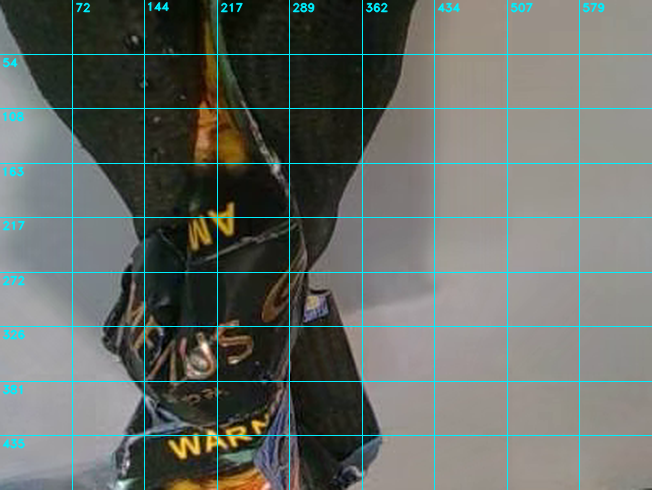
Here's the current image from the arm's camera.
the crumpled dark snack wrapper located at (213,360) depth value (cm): 7.3
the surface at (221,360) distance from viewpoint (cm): 7.3
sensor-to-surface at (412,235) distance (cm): 18.5
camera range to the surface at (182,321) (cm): 7.2
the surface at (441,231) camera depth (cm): 18.6
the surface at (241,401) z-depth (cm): 8.0
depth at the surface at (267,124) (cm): 6.5
